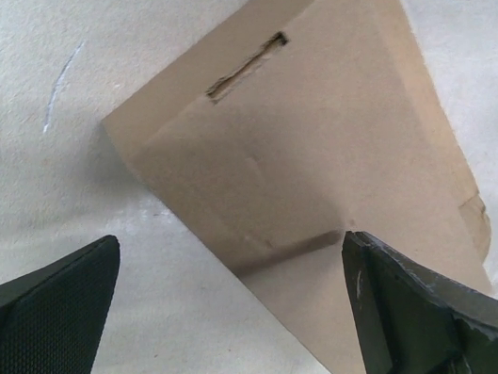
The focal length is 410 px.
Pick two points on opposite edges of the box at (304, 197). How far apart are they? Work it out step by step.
True size: about 9.1 cm
Edge pixels: (226, 264), (413, 105)
Size in the image = sqrt((413 - 226)^2 + (264 - 105)^2) = 245 px
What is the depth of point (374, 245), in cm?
13.5
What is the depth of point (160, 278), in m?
0.189
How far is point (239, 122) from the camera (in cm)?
12.5
